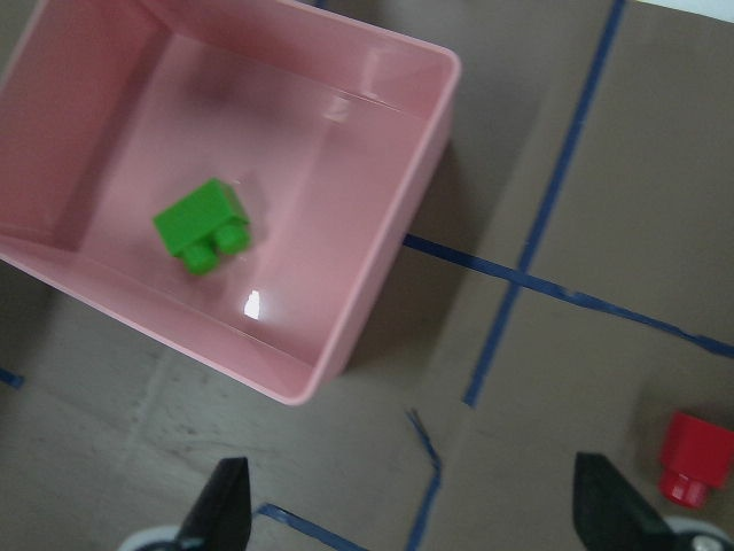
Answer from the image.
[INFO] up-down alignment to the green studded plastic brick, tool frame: Up 0.070 meters.
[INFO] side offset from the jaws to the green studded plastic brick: Left 0.139 meters.
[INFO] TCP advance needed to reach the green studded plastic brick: 0.268 meters.
